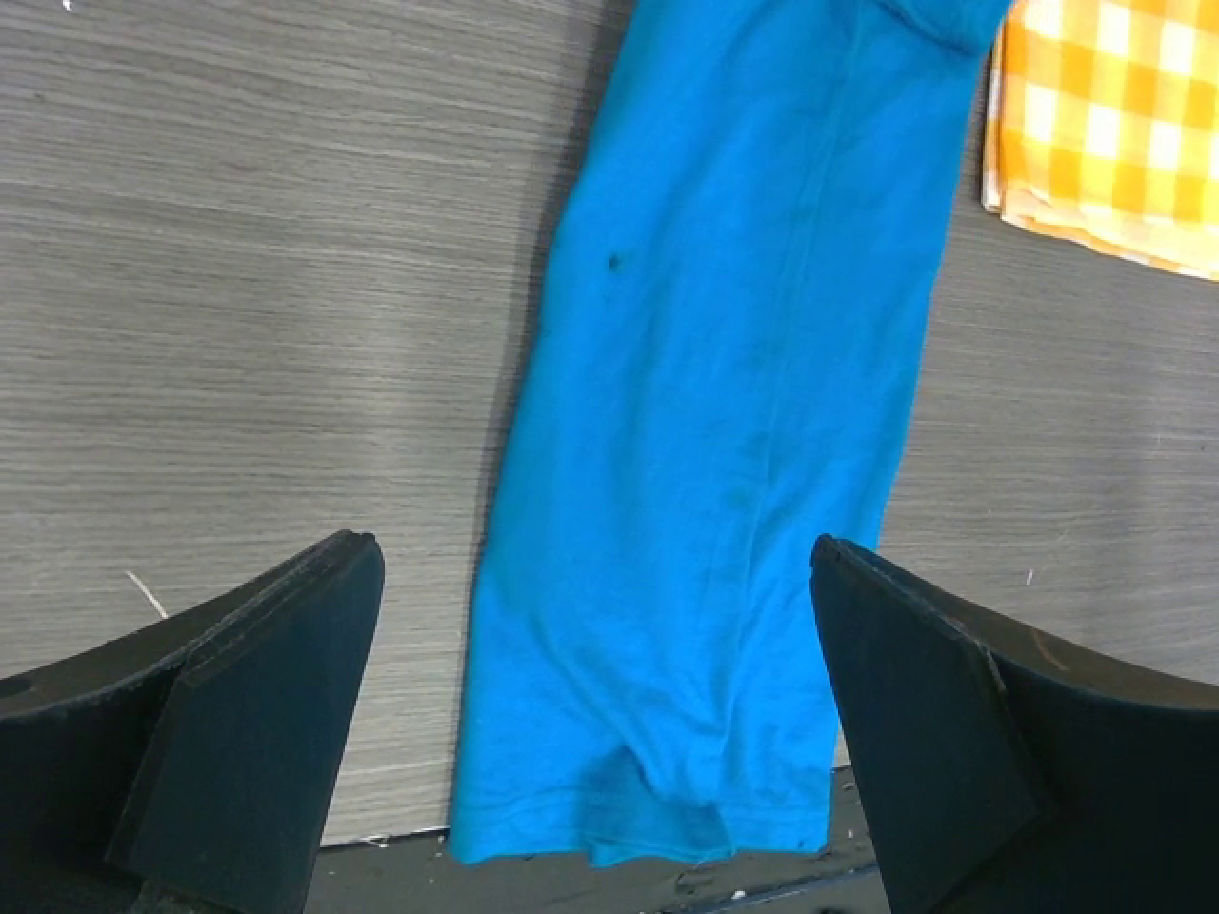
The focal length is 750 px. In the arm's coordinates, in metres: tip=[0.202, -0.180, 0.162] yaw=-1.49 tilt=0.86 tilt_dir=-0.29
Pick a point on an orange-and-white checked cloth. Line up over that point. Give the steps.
Orange-and-white checked cloth: pixel (1101, 113)
Spot straight below the gripper: (445, 475)
Gap right in the image: about 0.341 m
Gap up in the image: about 0.178 m
Image right, in the arm's axes = (cos(yaw), sin(yaw)) = (cos(-1.49), sin(-1.49)) = (0.081, -0.997)
Image up, in the arm's axes = (-sin(yaw), cos(yaw)) = (0.997, 0.081)
Move = gap right * image right + gap up * image up = 0.341 * (0.081, -0.997) + 0.178 * (0.997, 0.081) = (0.205, -0.326) m
Goal = tip + move = (0.202, -0.180) + (0.205, -0.326) = (0.407, -0.506) m
Length of the move = sqrt(0.205^2 + (-0.326)^2) = 0.385 m
Lined up before the move (within 0.02 m)? 0.385 >= 0.02, so no
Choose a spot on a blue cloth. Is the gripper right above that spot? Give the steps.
Blue cloth: pixel (713, 414)
Spot straight below the gripper: (445, 475)
Gap right in the image: about 0.114 m
Gap up in the image: about 0.022 m
Image right, in the arm's axes = (cos(yaw), sin(yaw)) = (cos(-1.49), sin(-1.49)) = (0.081, -0.997)
Image up, in the arm's axes = (-sin(yaw), cos(yaw)) = (0.997, 0.081)
Move = gap right * image right + gap up * image up = 0.114 * (0.081, -0.997) + 0.022 * (0.997, 0.081) = (0.031, -0.112) m
Goal = tip + move = (0.202, -0.180) + (0.031, -0.112) = (0.233, -0.292) m
Length of the move = sqrt(0.031^2 + (-0.112)^2) = 0.116 m
Lined up (within 0.02 m)? 0.116 >= 0.02, so no
